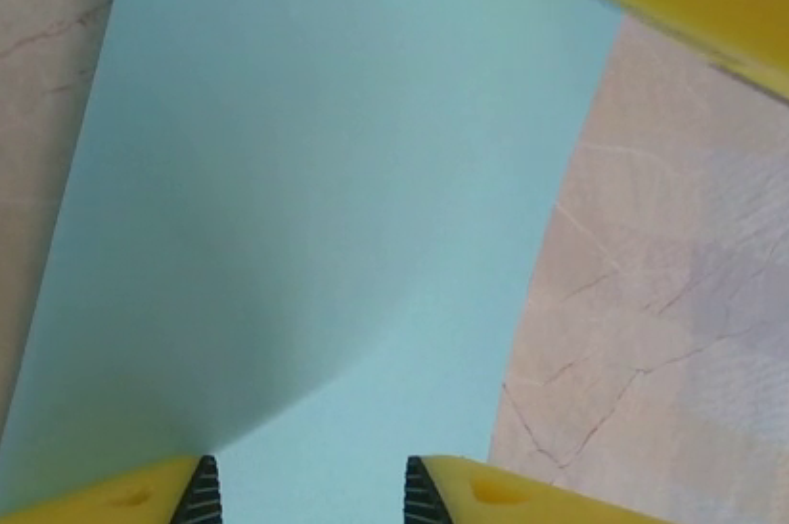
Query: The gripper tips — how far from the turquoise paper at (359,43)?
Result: 0.056 m.
